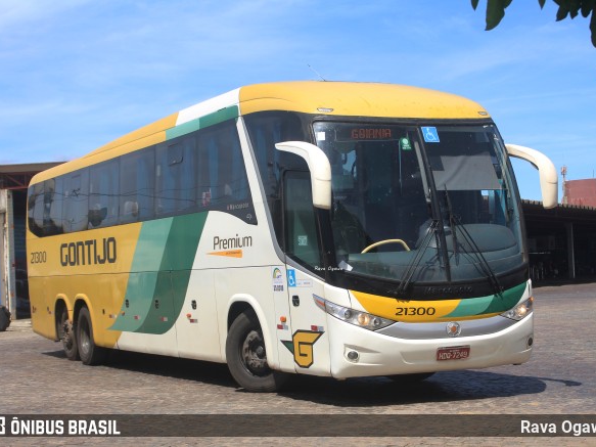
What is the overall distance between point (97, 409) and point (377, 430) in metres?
3.64

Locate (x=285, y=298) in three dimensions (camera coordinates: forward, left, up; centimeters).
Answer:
(1071, 14, -84)

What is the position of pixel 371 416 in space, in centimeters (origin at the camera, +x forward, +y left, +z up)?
(943, -73, -191)

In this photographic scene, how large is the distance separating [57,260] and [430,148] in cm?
1042

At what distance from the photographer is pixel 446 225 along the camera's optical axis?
1017 cm

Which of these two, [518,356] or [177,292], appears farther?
[177,292]

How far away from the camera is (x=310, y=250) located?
1031 centimetres

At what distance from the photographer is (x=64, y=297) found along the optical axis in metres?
18.4

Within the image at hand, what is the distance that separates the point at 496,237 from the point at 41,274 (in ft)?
39.6

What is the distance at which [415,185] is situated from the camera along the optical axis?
33.8 ft

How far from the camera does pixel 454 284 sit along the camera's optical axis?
10.0 metres

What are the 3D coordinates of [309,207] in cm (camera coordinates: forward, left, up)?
(1041, -12, 18)

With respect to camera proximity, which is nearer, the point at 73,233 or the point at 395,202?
the point at 395,202

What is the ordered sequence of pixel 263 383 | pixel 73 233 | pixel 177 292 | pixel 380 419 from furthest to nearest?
pixel 73 233 > pixel 177 292 > pixel 263 383 > pixel 380 419

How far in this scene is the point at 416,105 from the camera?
10891 mm

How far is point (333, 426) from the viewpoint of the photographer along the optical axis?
29.2ft

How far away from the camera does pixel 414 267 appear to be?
9.94 meters

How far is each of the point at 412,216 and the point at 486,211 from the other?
93 cm

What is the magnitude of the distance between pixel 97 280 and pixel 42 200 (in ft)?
13.5

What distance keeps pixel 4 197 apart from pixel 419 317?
86.3 ft

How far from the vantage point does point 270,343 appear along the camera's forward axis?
10991mm

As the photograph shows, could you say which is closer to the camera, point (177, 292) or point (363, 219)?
point (363, 219)

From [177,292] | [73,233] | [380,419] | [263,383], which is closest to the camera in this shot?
[380,419]
